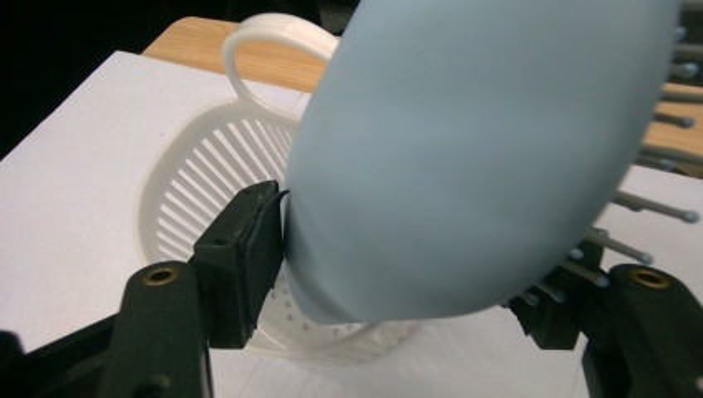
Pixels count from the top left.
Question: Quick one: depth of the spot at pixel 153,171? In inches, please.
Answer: about 6.7 in

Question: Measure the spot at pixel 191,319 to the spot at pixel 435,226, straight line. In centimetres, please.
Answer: about 4.4 cm

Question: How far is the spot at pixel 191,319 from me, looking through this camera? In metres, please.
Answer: about 0.058 m

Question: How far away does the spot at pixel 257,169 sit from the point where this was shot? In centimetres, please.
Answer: about 21.4 cm

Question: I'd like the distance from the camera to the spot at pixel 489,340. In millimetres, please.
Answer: about 186 mm

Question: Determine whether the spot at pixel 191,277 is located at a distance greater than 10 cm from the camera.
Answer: no

